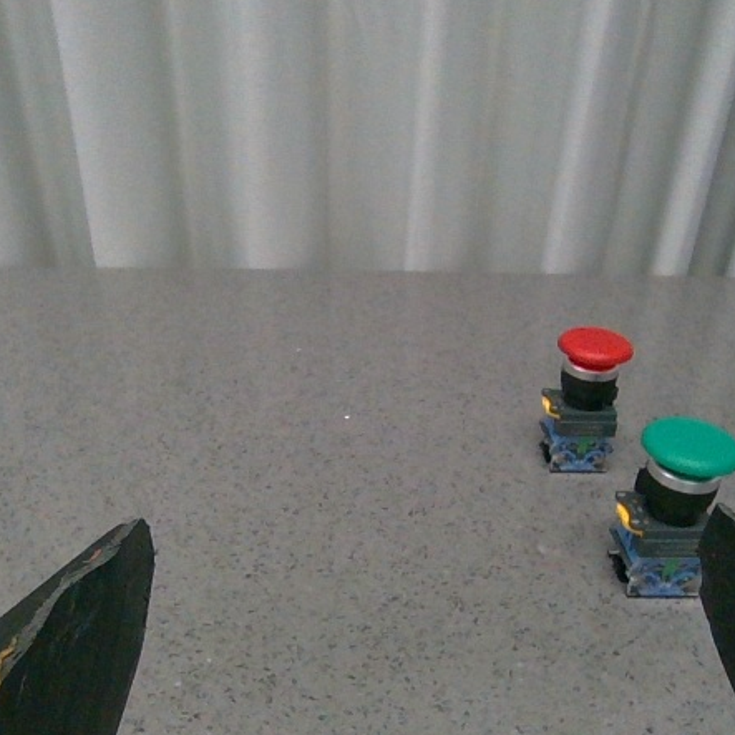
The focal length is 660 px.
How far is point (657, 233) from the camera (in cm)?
66.2
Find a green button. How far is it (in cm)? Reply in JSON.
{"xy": [692, 448], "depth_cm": 26.4}
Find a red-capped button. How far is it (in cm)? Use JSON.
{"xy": [593, 349], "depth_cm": 34.1}
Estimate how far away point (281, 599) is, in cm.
28.9
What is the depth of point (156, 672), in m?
0.26
